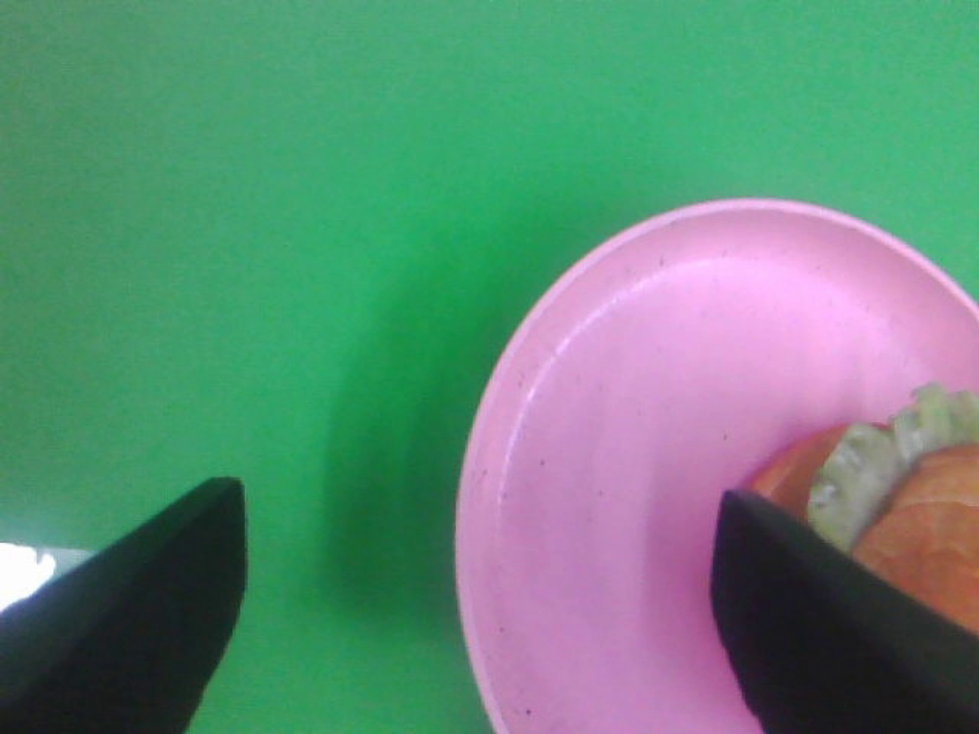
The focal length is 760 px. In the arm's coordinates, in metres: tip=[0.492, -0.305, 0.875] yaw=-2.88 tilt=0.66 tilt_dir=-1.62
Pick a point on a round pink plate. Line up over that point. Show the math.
Round pink plate: at (643, 445)
Going straight down, the gripper lands at: (408, 571)
Offset right in the picture ≈ 0.073 m
Offset up in the picture ≈ 0.037 m
Picture right, in the arm's axes = (cos(yaw), sin(yaw)) = (cos(-2.88), sin(-2.88)) = (-0.966, -0.259)
Picture up, in the arm's axes = (-sin(yaw), cos(yaw)) = (0.259, -0.966)
Move = offset right × picture right + offset up × picture up = 0.073 × (-0.966, -0.259) + 0.037 × (0.259, -0.966) = (-0.061, -0.055) m
Goal = tip + move = (0.492, -0.305) + (-0.061, -0.055) = (0.431, -0.360) m
Distance to move = √((-0.061)² + (-0.055)²) = 0.082 m
Lined up to begin with (within 0.02 m)? 0.082 ≥ 0.02, so no
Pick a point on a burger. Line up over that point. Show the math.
Burger: at (903, 499)
Going straight down, the gripper lands at: (408, 571)
Offset right in the picture ≈ 0.121 m
Offset up in the picture ≈ 0.019 m
Picture right, in the arm's axes = (cos(yaw), sin(yaw)) = (cos(-2.88), sin(-2.88)) = (-0.966, -0.259)
Picture up, in the arm's axes = (-sin(yaw), cos(yaw)) = (0.259, -0.966)
Move = offset right × picture right + offset up × picture up = 0.121 × (-0.966, -0.259) + 0.019 × (0.259, -0.966) = (-0.112, -0.050) m
Goal = tip + move = (0.492, -0.305) + (-0.112, -0.050) = (0.380, -0.355) m
Distance to move = √((-0.112)² + (-0.050)²) = 0.123 m
Lined up to begin with (within 0.02 m)? 0.123 ≥ 0.02, so no
